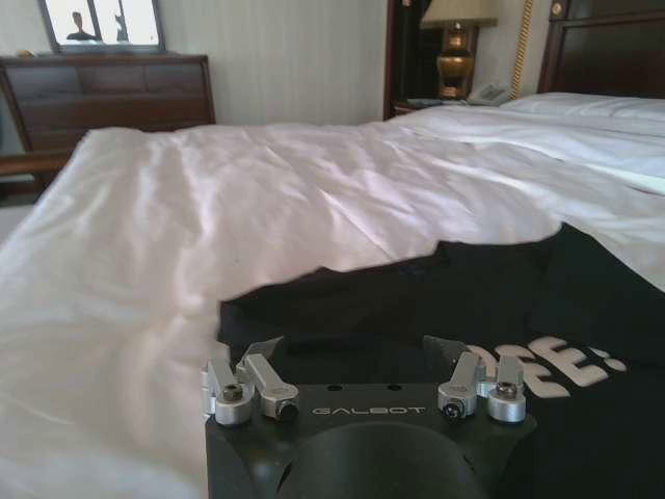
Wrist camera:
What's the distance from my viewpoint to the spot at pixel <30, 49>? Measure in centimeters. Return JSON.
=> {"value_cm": 263.4}
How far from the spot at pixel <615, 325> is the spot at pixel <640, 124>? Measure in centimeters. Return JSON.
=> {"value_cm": 92.6}
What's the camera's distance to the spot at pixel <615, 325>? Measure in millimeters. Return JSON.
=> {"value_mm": 370}
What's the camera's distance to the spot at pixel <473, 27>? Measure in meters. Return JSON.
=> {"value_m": 2.424}
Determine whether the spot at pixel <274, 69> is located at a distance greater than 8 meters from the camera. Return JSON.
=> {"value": false}
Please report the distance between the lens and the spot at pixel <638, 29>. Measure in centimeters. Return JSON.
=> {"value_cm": 169.2}
